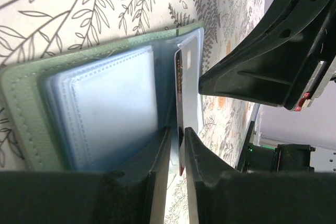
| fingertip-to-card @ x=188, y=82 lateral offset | right by 0.007 metres |
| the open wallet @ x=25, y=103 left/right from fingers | left by 0.047 metres |
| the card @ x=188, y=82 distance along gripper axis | 0.030 metres |
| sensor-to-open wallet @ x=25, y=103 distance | 0.071 metres |
